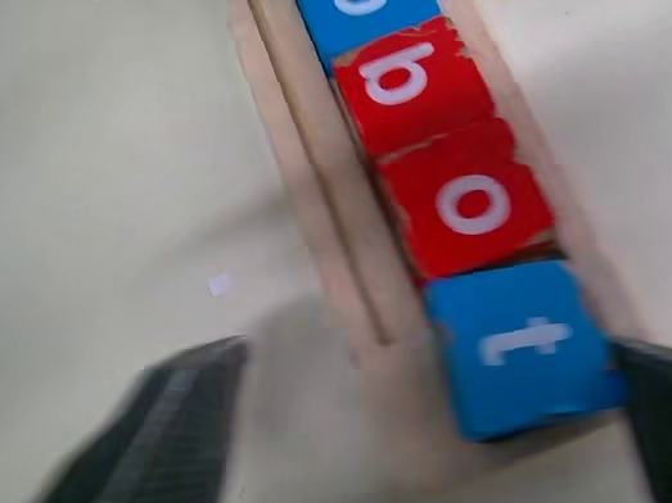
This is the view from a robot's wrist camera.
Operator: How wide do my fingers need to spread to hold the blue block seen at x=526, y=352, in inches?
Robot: It's about 1.1 inches across.
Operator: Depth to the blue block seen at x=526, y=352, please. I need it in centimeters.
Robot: That's 9.1 centimeters.
